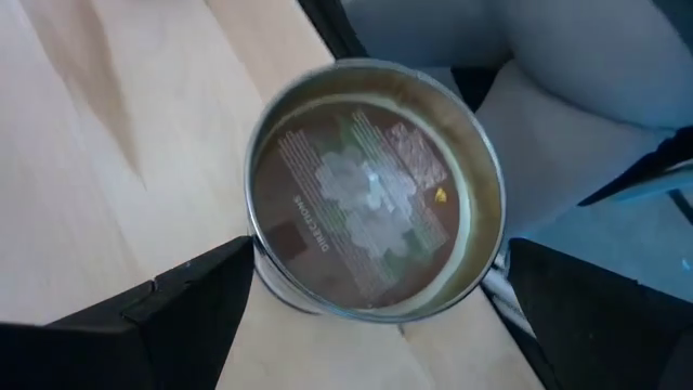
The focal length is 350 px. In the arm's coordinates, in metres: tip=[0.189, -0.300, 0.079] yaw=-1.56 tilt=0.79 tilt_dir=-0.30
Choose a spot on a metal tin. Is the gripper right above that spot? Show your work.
Metal tin: pixel (376, 206)
Where the gripper would land: (381, 259)
Error right in the image ≈ -0.003 m
Error up in the image ≈ 0.015 m
Image right, in the arm's axes = (cos(yaw), sin(yaw)) = (cos(-1.56), sin(-1.56)) = (0.011, -1.000)
Image up, in the arm's axes = (-sin(yaw), cos(yaw)) = (1.000, 0.011)
Move = error right × image right + error up × image up = -0.003 × (0.011, -1.000) + 0.015 × (1.000, 0.011) = (0.015, 0.003) m
Goal = tip + move = (0.189, -0.300) + (0.015, 0.003) = (0.204, -0.297) m
Length of the move = √(0.015² + 0.003²) = 0.015 m
Lined up (within 0.02 m)? 0.015 < 0.02, so yes
